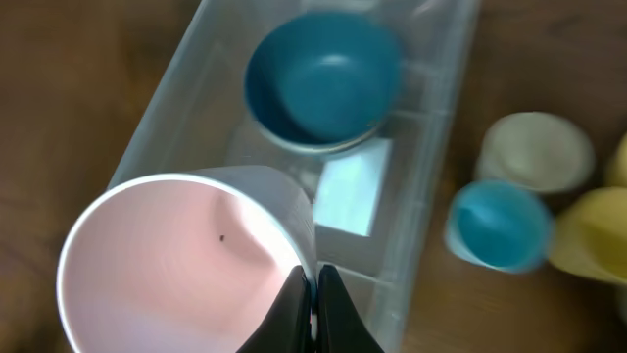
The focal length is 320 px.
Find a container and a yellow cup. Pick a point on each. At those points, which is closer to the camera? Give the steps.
Container: pixel (536, 156), depth ≈ 28.1 cm
Yellow cup: pixel (589, 251), depth ≈ 25.1 cm
Compare the depths: 25.1 < 28.1
Closer: yellow cup
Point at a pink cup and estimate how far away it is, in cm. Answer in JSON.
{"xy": [188, 243], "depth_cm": 15.0}
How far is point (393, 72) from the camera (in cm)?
32.7
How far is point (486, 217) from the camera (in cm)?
31.8
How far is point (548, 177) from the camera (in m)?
0.272
